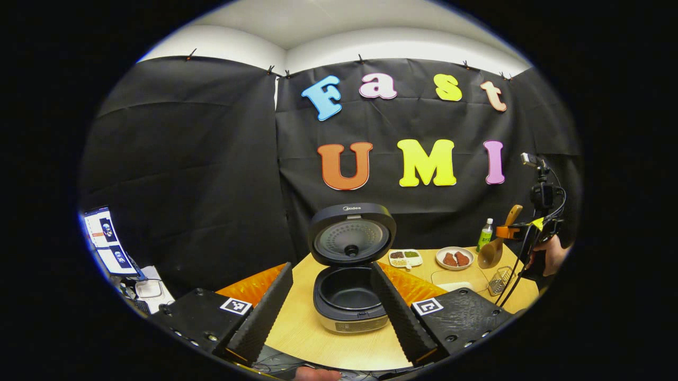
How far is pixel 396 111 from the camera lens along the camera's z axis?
2.591ft

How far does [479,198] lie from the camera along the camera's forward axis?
0.685 meters

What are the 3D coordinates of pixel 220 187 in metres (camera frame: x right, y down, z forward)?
(-0.578, -0.024, 0.689)

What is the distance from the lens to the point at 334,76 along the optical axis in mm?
828

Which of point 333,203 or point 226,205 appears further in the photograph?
point 333,203

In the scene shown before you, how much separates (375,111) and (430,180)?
0.516 meters

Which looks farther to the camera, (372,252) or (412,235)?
(412,235)

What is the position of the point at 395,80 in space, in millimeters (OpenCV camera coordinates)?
(344, -743, 746)

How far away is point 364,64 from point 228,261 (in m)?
1.537

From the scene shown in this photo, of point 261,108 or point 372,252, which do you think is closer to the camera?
point 372,252

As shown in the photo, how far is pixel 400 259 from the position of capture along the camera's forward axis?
651 millimetres

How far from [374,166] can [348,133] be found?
253 millimetres

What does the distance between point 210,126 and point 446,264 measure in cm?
126.6

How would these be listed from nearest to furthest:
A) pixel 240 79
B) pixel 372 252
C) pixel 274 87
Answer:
pixel 372 252, pixel 240 79, pixel 274 87

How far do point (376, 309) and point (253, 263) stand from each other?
2.711ft

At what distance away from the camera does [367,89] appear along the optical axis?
0.801 meters

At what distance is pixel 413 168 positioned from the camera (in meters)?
0.808

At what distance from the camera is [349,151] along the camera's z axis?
2.943 feet

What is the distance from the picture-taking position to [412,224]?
0.836 metres

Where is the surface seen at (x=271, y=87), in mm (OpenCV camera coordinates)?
(-435, -792, 858)

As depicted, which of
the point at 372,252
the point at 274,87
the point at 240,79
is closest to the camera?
the point at 372,252

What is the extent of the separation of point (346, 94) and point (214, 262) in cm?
128.6

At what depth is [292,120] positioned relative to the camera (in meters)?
0.939
